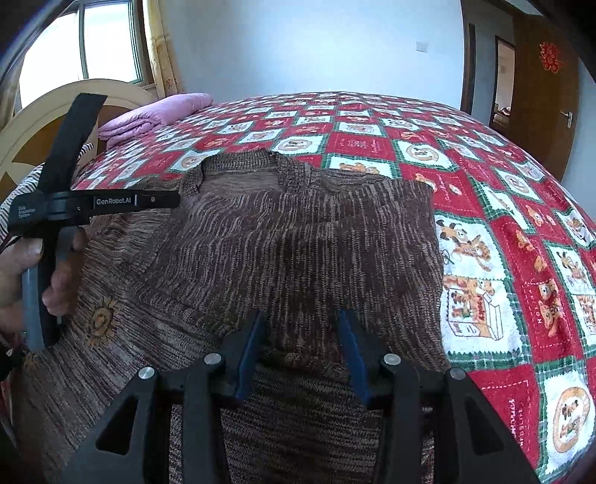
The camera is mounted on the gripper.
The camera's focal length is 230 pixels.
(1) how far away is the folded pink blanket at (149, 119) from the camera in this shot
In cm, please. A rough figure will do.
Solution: I'd estimate 72cm.
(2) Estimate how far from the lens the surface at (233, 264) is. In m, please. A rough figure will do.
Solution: It's about 0.15m away.
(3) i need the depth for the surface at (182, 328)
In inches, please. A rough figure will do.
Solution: Somewhere near 5in.
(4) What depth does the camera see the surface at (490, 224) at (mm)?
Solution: It's roughly 174mm from the lens.
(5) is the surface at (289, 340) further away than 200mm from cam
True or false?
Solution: False
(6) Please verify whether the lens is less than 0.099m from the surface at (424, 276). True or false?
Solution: False
